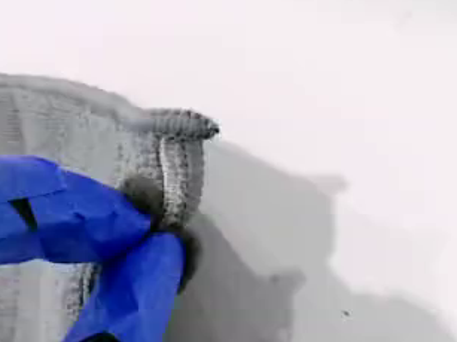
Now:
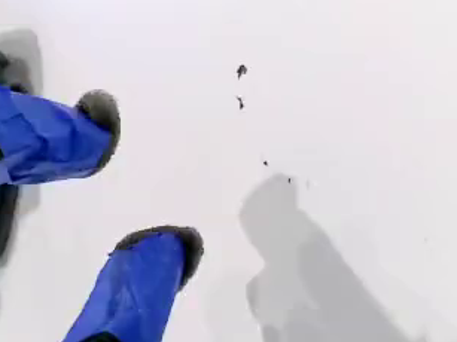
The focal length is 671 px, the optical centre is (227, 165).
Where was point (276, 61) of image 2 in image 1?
out of view
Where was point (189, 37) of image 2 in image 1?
out of view
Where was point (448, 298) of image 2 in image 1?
out of view
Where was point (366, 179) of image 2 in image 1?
out of view
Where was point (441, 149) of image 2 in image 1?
out of view
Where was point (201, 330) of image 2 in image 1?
out of view
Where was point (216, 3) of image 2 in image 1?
out of view
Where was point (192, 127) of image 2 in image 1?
out of view
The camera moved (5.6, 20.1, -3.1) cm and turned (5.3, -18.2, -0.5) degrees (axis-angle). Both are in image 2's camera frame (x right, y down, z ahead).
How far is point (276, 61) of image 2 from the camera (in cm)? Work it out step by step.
Match in image 1: out of view, so can't triangulate
Depth ≈ 15.3 cm
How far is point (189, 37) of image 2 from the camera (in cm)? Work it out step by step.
Match in image 1: out of view, so can't triangulate
Depth ≈ 18.4 cm
